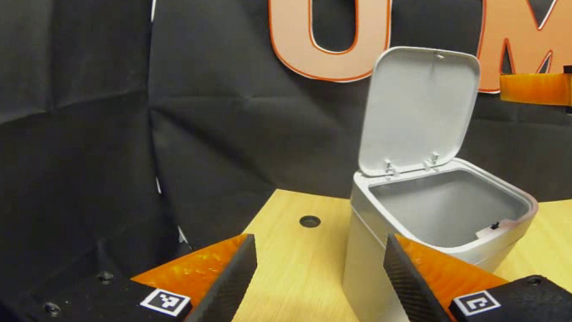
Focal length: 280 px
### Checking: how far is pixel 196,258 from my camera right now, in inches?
4.9 inches

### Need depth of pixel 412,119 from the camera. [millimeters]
380 millimeters

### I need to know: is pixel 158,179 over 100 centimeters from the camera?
no

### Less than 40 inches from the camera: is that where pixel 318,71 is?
yes

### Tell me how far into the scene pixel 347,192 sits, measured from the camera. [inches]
33.5 inches

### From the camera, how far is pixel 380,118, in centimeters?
36.6 centimeters

